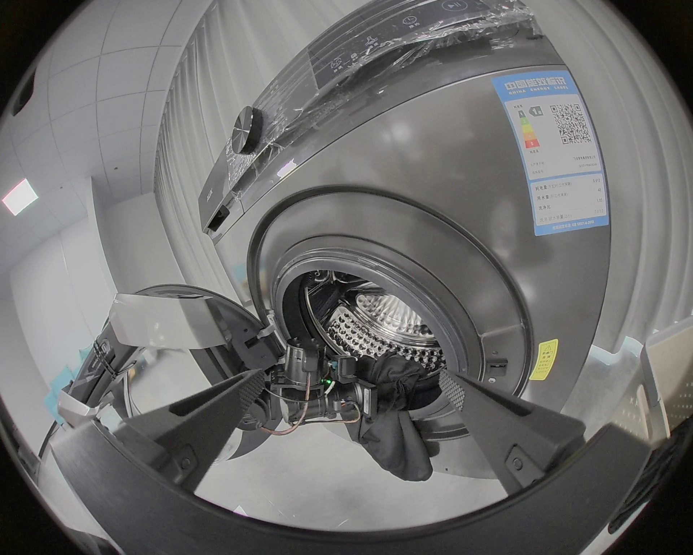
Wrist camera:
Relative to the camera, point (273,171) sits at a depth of 0.19 m.
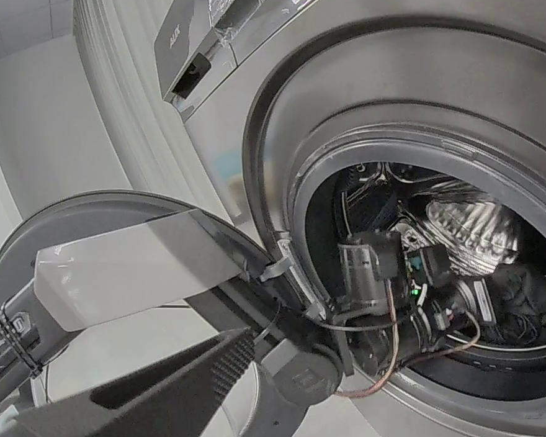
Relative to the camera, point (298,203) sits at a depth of 0.32 m.
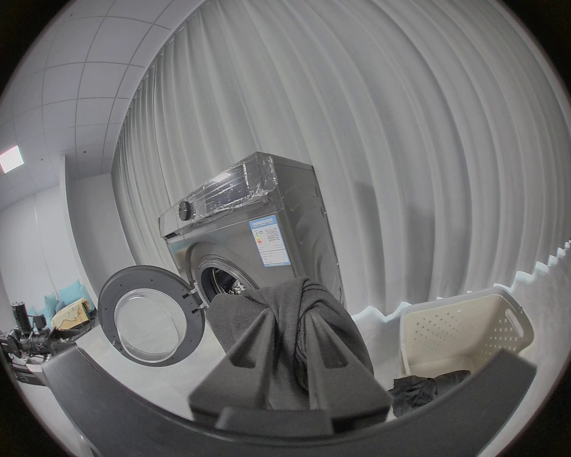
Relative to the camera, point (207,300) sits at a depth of 0.56 m.
